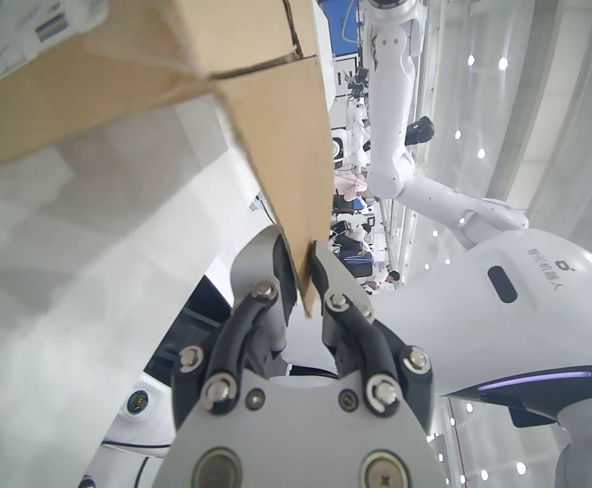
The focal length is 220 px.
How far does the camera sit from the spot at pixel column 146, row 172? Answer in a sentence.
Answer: The spot at pixel column 146, row 172 sits about 22.0 cm away.
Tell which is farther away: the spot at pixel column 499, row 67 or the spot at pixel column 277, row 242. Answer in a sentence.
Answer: The spot at pixel column 499, row 67 is further.
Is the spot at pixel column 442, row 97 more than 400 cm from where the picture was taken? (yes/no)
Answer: yes
